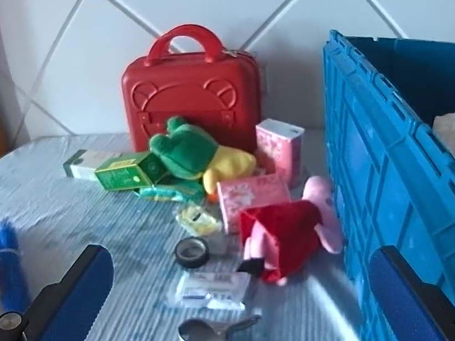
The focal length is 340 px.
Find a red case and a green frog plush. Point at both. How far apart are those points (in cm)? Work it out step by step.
Red case: at (190, 92), depth ≈ 67.0 cm
Green frog plush: at (185, 150), depth ≈ 60.8 cm
Gap across the image ≈ 11.6 cm
Depth gap = 67.0 − 60.8 = 6.2 cm
Total distance = √(gap across the image² + depth gap²) = √(11.6² + 6.2²) = 13.2 cm
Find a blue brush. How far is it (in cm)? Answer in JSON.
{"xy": [6, 261], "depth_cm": 46.9}
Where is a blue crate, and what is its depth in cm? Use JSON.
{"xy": [443, 217], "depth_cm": 16.0}
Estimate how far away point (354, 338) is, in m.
0.366
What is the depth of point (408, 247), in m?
0.190
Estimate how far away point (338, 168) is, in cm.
45.1
